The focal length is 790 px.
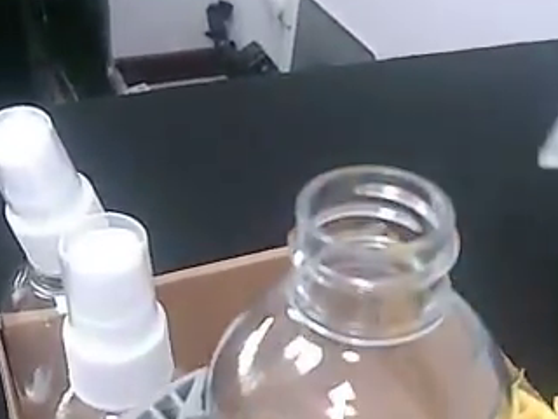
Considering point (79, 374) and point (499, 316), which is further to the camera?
point (499, 316)

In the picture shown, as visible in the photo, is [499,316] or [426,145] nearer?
[499,316]

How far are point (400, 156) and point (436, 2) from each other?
26.06 inches

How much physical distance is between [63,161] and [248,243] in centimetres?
20.0

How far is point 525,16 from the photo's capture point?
915mm

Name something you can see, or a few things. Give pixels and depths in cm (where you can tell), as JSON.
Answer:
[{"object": "cardboard box", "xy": [232, 285], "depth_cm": 31.8}, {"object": "uncapped clear bottle", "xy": [358, 414]}]

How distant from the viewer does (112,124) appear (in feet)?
1.540

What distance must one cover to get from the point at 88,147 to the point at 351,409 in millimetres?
374

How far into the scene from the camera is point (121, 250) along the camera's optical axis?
0.554 ft

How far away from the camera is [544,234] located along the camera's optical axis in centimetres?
41.8

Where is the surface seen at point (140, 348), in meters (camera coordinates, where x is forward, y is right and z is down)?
(0.172, -0.030, 0.030)

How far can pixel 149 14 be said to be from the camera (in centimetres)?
183.0

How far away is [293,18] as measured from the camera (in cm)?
150.1

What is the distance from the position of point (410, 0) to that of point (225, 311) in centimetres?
89.2

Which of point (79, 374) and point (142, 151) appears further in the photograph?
point (142, 151)

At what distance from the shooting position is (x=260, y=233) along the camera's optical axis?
40.1 centimetres

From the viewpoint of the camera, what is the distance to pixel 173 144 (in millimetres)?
459

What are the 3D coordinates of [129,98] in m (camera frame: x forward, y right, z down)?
(0.496, -0.091, -0.068)
